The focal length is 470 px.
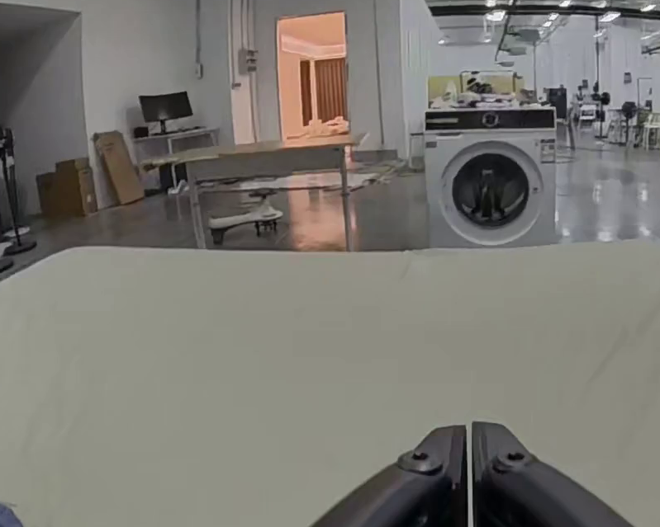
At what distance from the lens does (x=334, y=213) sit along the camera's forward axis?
13.852 feet

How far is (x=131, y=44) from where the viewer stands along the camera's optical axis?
215.76 inches

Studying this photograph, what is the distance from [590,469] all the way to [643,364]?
0.597 feet

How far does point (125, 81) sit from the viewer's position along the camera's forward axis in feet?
18.056

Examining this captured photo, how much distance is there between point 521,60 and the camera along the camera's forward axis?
6.856 metres

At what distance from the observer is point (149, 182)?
19.687ft

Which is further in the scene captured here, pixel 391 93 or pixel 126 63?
pixel 391 93

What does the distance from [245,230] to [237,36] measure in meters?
4.100

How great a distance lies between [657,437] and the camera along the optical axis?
1.084 ft

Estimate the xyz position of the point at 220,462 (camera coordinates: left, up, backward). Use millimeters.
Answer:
(113, -185, -424)

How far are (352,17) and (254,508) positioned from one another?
277.31 inches

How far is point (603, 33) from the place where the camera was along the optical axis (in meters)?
6.027

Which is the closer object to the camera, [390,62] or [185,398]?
[185,398]

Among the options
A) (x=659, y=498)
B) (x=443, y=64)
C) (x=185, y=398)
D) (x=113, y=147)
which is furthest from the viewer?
(x=443, y=64)

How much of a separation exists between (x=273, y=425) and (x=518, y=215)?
5.779 ft

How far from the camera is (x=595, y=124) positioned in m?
6.316

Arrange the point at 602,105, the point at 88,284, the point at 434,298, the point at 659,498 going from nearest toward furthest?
the point at 659,498 → the point at 434,298 → the point at 88,284 → the point at 602,105

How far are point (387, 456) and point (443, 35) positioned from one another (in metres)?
8.136

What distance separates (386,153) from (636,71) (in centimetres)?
437.1

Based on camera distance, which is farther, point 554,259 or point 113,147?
point 113,147

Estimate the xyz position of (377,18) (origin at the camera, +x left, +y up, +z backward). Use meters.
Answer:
(-0.513, 3.527, -6.198)

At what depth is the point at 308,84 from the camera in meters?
7.109

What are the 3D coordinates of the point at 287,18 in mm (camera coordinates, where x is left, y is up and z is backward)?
(844, 3655, -6592)
